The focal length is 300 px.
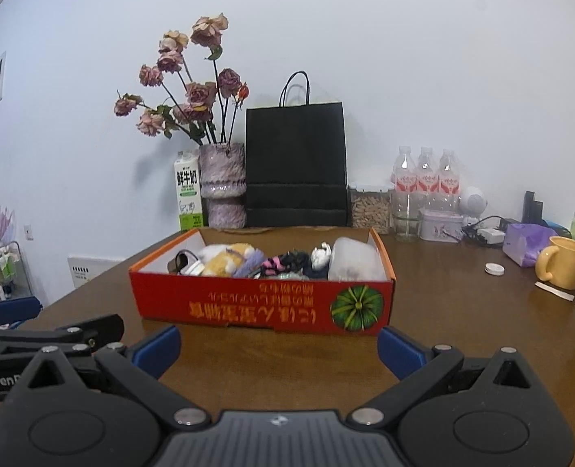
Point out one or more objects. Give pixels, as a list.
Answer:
- yellow mug [563, 262]

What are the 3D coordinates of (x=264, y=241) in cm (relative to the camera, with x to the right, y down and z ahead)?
(-4.2, 1.4, 54.8)

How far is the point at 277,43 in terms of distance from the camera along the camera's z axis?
74.6 cm

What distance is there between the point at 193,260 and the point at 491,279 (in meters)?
0.526

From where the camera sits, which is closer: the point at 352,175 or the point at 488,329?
the point at 488,329

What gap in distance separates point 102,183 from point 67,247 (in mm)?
427

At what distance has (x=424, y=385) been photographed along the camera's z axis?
63 mm

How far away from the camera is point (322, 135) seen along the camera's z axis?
0.688 metres

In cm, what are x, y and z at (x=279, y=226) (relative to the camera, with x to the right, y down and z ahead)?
(-2.1, -1.8, 76.4)

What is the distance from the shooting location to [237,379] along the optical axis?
0.262 metres

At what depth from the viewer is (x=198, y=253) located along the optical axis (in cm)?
52.9

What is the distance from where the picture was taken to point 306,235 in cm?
53.4

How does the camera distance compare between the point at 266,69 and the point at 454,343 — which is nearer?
the point at 454,343

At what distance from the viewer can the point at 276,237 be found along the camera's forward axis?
0.542m

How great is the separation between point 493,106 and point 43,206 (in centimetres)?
184.5

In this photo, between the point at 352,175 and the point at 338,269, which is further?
the point at 352,175

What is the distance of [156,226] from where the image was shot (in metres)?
0.994

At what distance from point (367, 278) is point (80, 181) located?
3.918ft
